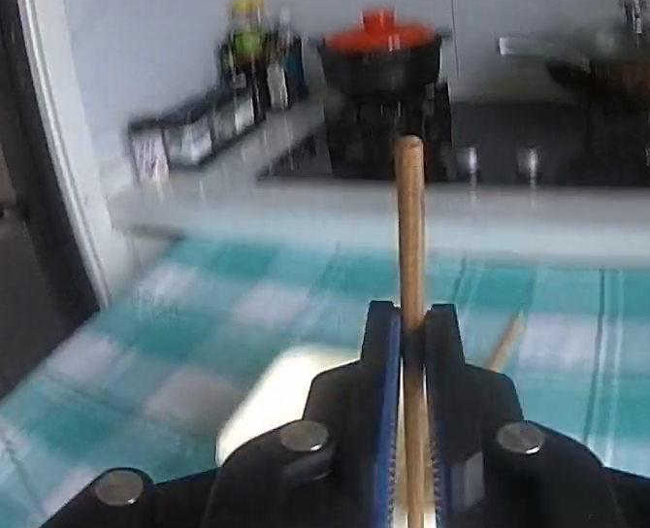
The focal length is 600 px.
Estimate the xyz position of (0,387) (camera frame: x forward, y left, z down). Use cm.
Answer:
(149.6, 92.1, 38.2)

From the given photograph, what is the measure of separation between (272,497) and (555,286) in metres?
0.65

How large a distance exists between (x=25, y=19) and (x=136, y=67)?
25.1cm

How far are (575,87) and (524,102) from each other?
0.880 ft

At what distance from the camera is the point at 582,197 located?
0.72 meters

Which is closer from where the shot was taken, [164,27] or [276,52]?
[164,27]

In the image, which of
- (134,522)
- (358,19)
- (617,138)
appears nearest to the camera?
(134,522)

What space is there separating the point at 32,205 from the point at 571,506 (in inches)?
41.87

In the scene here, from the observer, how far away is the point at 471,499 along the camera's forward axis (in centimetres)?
7.5

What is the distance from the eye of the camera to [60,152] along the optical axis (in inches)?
34.07

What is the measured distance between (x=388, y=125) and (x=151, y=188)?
0.41 metres

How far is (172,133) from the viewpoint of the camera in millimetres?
984

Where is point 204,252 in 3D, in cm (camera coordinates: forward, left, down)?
(86.5, 17.7, -1.3)

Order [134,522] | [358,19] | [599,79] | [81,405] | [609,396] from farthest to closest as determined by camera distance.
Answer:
[358,19] > [599,79] > [81,405] > [609,396] > [134,522]

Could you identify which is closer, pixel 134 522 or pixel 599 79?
pixel 134 522

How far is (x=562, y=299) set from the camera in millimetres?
638

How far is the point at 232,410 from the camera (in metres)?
0.58

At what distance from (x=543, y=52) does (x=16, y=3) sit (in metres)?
0.76

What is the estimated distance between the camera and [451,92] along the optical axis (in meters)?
1.21

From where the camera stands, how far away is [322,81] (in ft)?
4.31

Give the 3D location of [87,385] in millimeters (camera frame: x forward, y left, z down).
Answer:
(636, 271, 145)

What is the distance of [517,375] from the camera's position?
0.56 metres

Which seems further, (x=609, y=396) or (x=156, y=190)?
(x=156, y=190)
